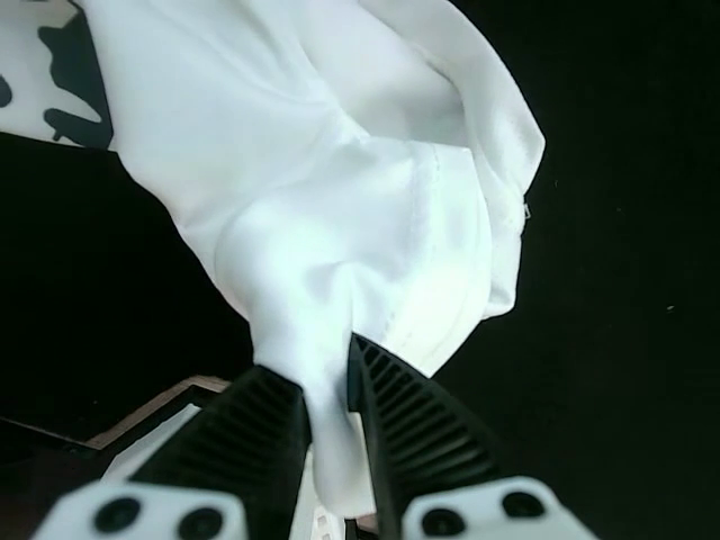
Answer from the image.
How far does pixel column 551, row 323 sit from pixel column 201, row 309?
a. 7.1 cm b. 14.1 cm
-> b. 14.1 cm
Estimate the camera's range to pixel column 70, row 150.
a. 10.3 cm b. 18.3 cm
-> b. 18.3 cm
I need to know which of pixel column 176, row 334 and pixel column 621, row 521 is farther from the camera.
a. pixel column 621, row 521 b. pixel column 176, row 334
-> a. pixel column 621, row 521
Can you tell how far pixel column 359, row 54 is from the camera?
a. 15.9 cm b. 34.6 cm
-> a. 15.9 cm
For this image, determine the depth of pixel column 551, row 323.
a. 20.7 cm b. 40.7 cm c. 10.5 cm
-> a. 20.7 cm
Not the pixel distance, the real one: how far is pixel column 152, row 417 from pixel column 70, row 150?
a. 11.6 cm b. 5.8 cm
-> a. 11.6 cm
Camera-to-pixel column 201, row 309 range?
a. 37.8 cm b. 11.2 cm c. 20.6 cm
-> c. 20.6 cm
